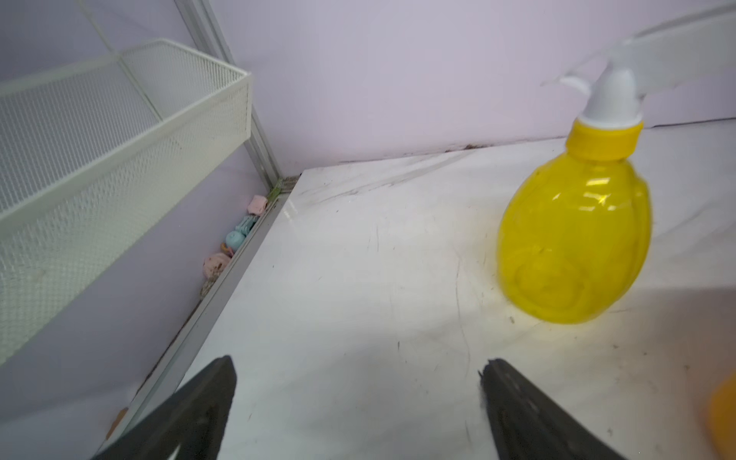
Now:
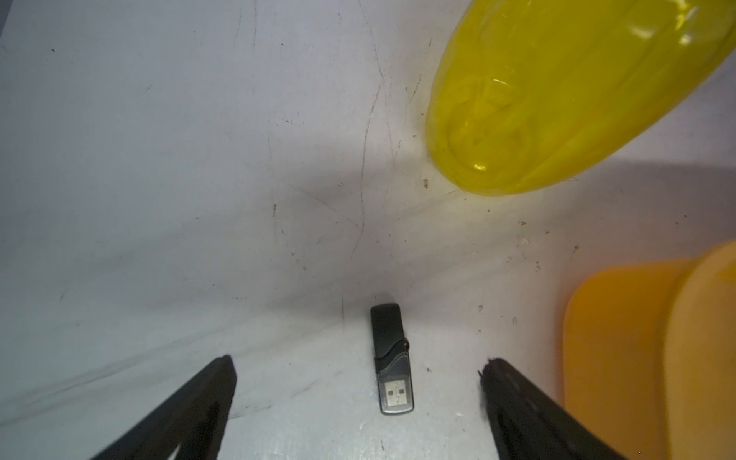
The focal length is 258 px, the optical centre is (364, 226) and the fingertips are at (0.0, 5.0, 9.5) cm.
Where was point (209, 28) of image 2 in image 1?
[353, 246]
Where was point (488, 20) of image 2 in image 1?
[516, 217]
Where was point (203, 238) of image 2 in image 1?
[349, 369]
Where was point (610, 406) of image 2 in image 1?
out of view
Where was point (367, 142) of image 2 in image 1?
[458, 295]
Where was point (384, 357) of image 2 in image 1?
out of view
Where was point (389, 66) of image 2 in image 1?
[463, 250]
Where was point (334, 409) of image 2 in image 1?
out of view
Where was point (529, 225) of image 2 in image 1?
[622, 348]
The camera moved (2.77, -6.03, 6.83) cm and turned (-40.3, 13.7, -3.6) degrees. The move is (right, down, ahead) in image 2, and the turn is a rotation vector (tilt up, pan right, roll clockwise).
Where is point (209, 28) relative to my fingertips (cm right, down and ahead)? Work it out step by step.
In image 1: (353, 246)
Lens distortion: small
Without the rotation = (353, 246) rotated by (40.3, -13.7, 3.6) degrees = (281, 31)
Parallax in x = 281 − 209 = 72 px
Pixels from centre = 281 − 364 = -83 px
Depth = (focal length × move right − pixels from centre × move ahead) / parallax = (258 × 2.77 − (-83) × 6.83) / 72 = (714.66 − (-566.89)) / 72 = 1281.55 / 72 = 17.8 cm
Right of the camera ≈ -10.6 cm
Down from the camera ≈ -12.8 cm
From the fingertips = (right, down, depth) − fingertips = (-10.6, -12.8, 17.8) − (0.0, 5.0, 9.5) = (-10.6, -17.8, 8.3) cm
Is that point where the fingertips would close? no
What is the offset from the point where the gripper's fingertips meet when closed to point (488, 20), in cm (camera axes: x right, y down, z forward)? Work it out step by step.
In image 1: (516, 217)
Lens distortion: small
Without the rotation = (516, 217) rotated by (40.3, -13.7, 3.6) degrees = (479, 19)
Parallax in x = 479 − 488 = -9 px, too small to triangulate
Estimated depth ≈ 9.3 cm
Right of the camera ≈ 4.5 cm
Down from the camera ≈ -6.9 cm
From the fingertips = (right, down, depth) − fingertips = (4.5, -6.9, 9.3) − (0.0, 5.0, 9.5) = (4.5, -11.9, -0.2) cm
Is that point where the fingertips would close? no
